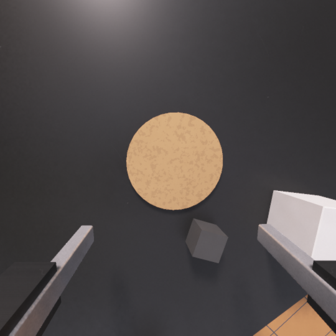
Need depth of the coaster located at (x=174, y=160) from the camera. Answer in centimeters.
16.2 centimeters
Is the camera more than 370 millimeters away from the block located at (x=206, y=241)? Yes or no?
no
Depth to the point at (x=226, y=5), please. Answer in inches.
6.2 inches
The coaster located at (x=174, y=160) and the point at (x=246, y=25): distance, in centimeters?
13.7 centimeters
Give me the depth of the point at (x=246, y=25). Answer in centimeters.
16.2 centimeters
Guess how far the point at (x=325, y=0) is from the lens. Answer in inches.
6.7 inches
